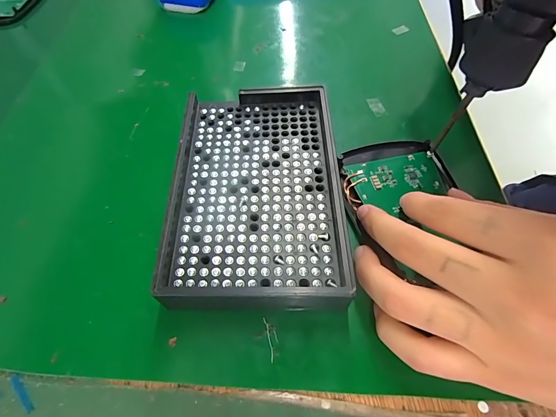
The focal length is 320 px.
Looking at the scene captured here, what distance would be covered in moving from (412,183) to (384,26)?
0.174m

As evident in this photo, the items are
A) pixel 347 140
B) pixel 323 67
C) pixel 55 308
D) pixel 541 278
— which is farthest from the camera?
pixel 55 308

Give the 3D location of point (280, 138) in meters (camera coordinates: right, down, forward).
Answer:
(0.001, -0.044, 0.201)

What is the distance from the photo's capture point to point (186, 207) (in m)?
0.175

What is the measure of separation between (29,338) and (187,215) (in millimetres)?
688

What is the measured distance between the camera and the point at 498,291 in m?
0.118

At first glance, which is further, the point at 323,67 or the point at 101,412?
the point at 323,67

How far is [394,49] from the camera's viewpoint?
0.886 ft

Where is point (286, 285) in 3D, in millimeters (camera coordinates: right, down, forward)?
(4, 36, 152)

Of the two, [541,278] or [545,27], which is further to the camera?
[545,27]

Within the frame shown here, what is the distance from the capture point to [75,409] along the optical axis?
0.449 ft

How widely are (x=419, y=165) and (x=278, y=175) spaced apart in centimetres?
8.4

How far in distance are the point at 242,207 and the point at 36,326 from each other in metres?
0.701

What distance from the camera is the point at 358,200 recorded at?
18.8 centimetres

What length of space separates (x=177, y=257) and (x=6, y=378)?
0.315ft

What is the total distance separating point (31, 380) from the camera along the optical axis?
14.2 centimetres

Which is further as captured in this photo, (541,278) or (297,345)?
(297,345)

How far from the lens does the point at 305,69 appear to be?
0.261 m

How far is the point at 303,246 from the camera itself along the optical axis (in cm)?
16.2

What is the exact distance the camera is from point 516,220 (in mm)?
122

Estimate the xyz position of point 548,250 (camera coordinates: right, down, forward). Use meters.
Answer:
(0.085, 0.013, 0.111)

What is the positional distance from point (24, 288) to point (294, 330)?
28.18 inches

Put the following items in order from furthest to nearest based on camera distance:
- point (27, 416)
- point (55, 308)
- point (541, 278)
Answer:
1. point (55, 308)
2. point (27, 416)
3. point (541, 278)
